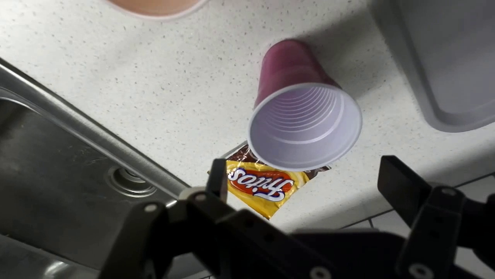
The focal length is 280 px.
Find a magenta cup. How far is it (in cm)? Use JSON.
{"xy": [306, 119], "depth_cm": 26.6}
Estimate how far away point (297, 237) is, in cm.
9.7
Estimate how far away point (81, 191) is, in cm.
62.6
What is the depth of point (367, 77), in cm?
32.7
